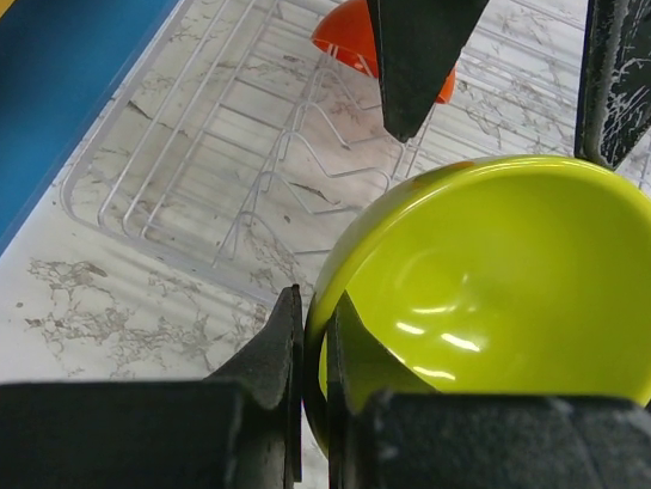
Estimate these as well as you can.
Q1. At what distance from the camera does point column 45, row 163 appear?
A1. The camera is 38cm from point column 45, row 163.

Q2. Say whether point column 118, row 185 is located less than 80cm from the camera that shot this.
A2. yes

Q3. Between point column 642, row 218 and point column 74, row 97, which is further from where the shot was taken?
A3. The farther one is point column 74, row 97.

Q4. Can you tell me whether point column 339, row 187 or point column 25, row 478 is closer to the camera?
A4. I'd say point column 25, row 478.

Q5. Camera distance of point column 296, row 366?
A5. Somewhere near 9cm.

